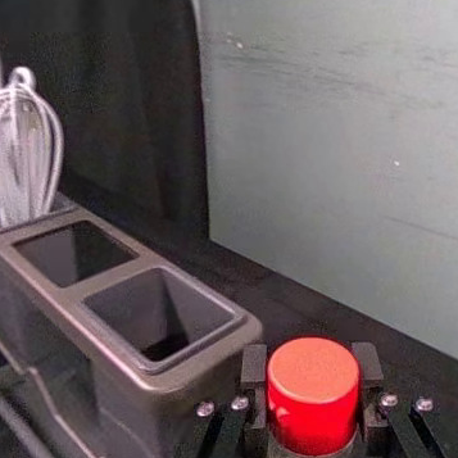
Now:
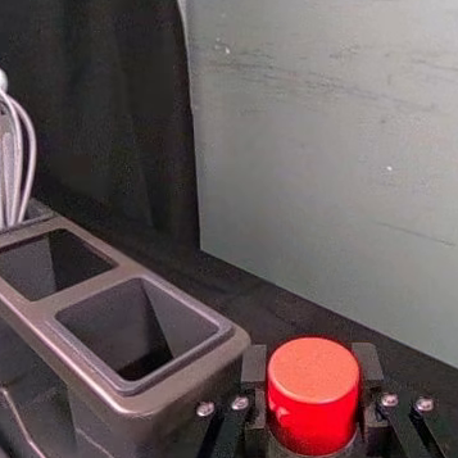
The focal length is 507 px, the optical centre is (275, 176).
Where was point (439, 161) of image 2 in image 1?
[446, 156]
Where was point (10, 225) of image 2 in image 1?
[37, 216]
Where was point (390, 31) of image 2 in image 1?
[400, 28]
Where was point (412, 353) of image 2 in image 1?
[415, 343]
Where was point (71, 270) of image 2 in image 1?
[94, 259]
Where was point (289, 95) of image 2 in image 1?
[299, 90]
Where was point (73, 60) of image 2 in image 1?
[88, 53]
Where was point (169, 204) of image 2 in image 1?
[180, 195]
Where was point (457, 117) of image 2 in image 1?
out of view
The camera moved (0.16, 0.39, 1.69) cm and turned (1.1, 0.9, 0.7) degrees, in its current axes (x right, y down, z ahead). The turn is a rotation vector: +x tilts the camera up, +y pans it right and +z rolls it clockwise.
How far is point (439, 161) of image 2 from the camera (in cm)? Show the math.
Match in image 1: (446, 156)
Lens distortion: small
Without the rotation = (446, 156) rotated by (-1.1, -0.9, -0.7) degrees = (437, 164)
Parallax in y = 164 − 161 = 3 px, too small to triangulate
Depth ≈ 70.2 cm
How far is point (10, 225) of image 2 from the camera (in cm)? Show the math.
Match in image 1: (37, 216)
Lens distortion: small
Without the rotation = (37, 216) rotated by (-1.1, -0.9, -0.7) degrees = (27, 229)
Parallax in x = 27 − 10 = 17 px
Pixels from centre = 27 − 275 = -248 px
Depth = (focal length × move right − pixels from centre × move ahead) / parallax = (507 × 0.16 − (-248) × 1.69) / 17 = (81.12 − (-419.12)) / 17 = 500.24 / 17 = 29.4 cm
